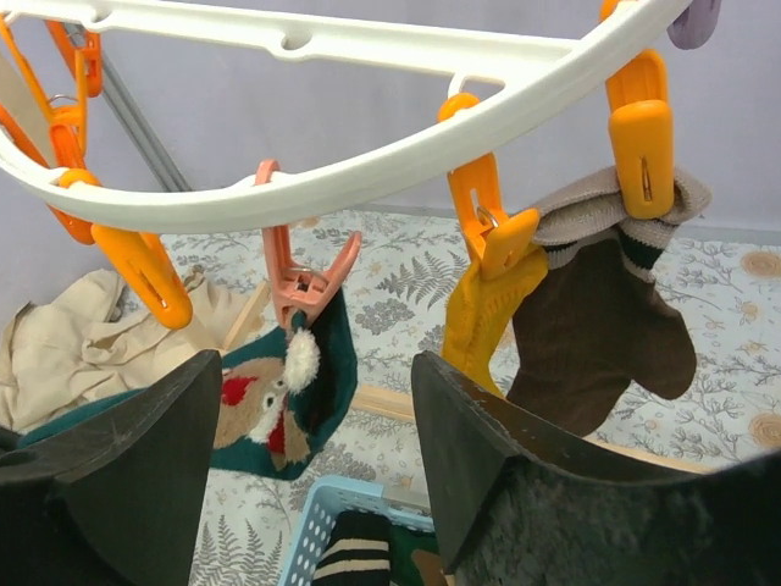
Measure the gap from the fingertips to the clipped brown sock @ (x=603, y=336). In inches, please. Digits only.
6.3

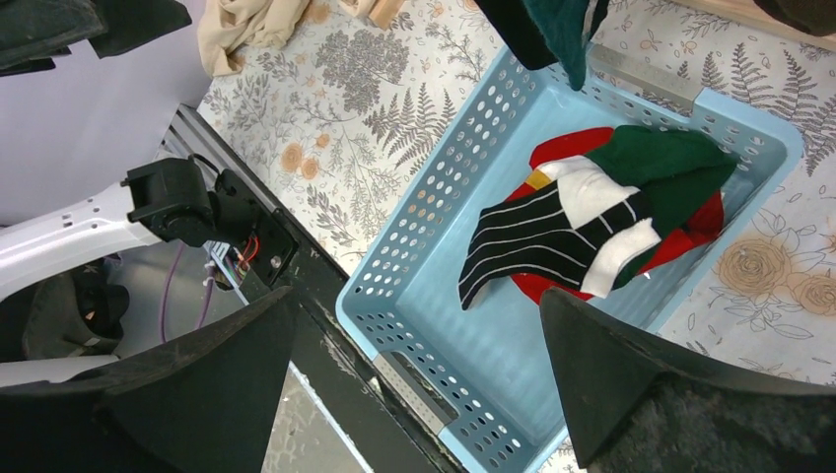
Measure the gap from the fingertips to the blue basket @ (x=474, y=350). In inches, please. Digits only.
10.4

